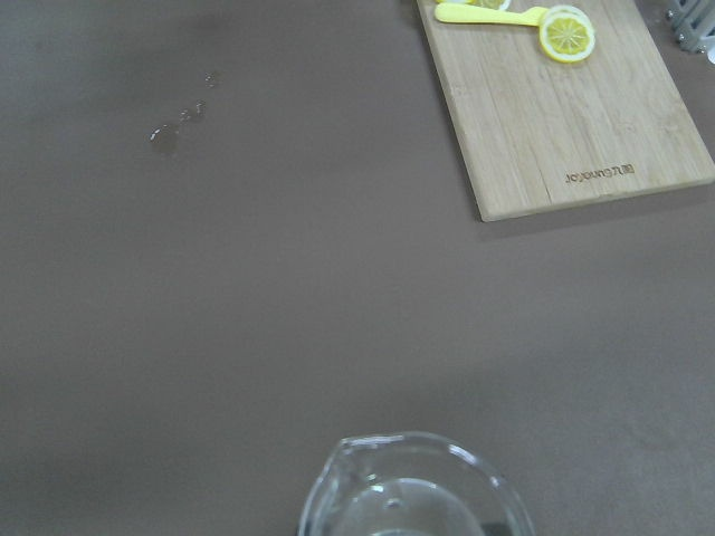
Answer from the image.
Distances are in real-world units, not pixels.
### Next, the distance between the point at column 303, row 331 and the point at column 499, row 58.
35.0 centimeters.

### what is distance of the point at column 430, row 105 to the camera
54.2 centimeters.

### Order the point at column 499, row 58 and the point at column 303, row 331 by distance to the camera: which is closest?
The point at column 303, row 331.

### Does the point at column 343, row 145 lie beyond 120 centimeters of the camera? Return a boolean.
False

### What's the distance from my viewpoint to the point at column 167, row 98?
53.6 centimeters.

